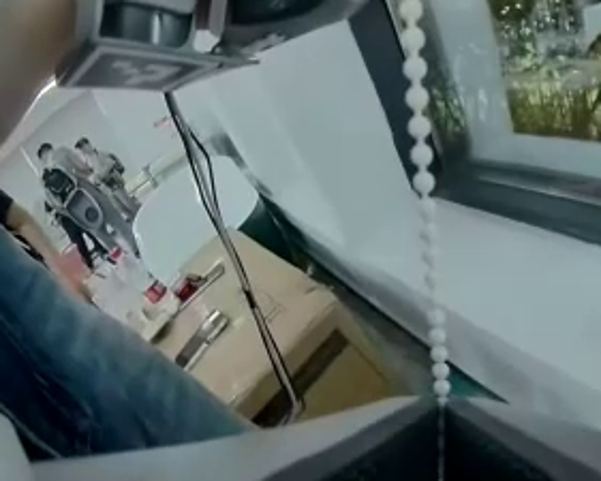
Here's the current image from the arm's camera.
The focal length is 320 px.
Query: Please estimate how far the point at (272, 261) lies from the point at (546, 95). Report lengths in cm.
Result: My estimate is 77.2 centimetres.
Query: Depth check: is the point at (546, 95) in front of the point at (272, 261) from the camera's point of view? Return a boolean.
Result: True
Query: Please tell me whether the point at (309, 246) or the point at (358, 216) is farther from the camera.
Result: The point at (309, 246) is deeper.
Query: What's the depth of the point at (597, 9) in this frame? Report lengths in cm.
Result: Somewhere near 33.3 centimetres.
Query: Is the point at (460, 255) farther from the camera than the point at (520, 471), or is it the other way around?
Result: the point at (460, 255)
